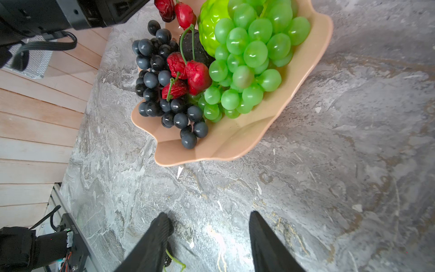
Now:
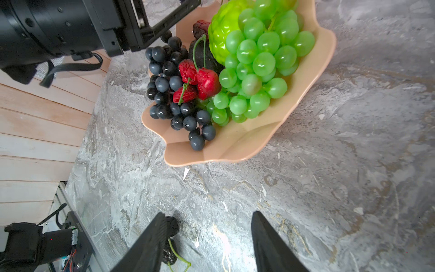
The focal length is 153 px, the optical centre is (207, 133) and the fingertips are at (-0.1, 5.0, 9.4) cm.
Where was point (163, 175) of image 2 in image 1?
[157, 175]
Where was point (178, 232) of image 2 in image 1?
[172, 233]
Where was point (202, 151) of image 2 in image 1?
[194, 150]
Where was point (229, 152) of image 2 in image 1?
[222, 149]
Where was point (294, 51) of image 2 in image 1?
[288, 39]
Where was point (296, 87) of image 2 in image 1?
[290, 78]
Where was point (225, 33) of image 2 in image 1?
[215, 23]
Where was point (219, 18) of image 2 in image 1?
[208, 7]
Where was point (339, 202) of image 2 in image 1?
[337, 200]
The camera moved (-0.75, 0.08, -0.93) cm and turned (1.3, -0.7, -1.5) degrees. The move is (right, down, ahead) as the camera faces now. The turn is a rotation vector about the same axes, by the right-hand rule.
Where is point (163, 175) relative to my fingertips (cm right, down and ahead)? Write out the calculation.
Same point in image 1: (157, 175)
Lens distortion: small
Corrected for the turn = (157, 175) rotated by (-1.3, 0.7, 1.5) degrees = (158, 177)
Shift in x = 158 - 163 = -5 px, too small to triangulate
Depth ~ 27.9 cm
Right of the camera ~ -8.0 cm
Down from the camera ~ 7.3 cm
From the fingertips = (right, down, depth) - fingertips = (-8.0, 7.3, 27.9) - (-0.1, 5.0, 9.4) = (-7.9, 2.3, 18.5) cm
Between the fingers? no
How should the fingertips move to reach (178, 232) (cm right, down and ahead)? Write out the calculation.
Same point in image 1: (172, 233)
Lens distortion: small
Corrected for the turn = (172, 233) rotated by (-1.3, 0.7, 1.5) degrees = (171, 237)
Shift in x = 171 - 178 = -7 px, too small to triangulate
Depth ~ 23.1 cm
Right of the camera ~ -4.4 cm
Down from the camera ~ 14.1 cm
From the fingertips = (right, down, depth) - fingertips = (-4.4, 14.1, 23.1) - (-0.1, 5.0, 9.4) = (-4.3, 9.1, 13.7) cm
Between the fingers? no
